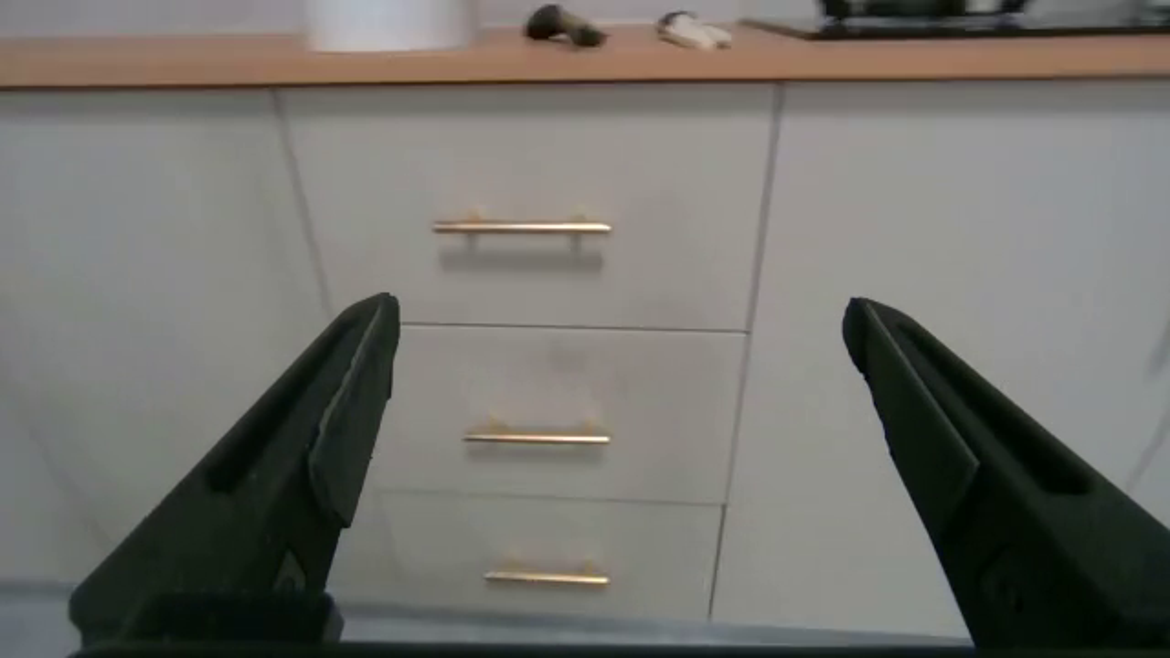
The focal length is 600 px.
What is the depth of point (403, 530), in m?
0.75
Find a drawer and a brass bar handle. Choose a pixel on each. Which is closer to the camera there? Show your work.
Drawer: at (640, 158), depth ≈ 46.4 cm
Brass bar handle: at (498, 576), depth ≈ 76.1 cm
Comparison: 46.4 < 76.1
Closer: drawer
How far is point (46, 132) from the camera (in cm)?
50.2
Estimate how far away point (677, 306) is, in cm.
53.2
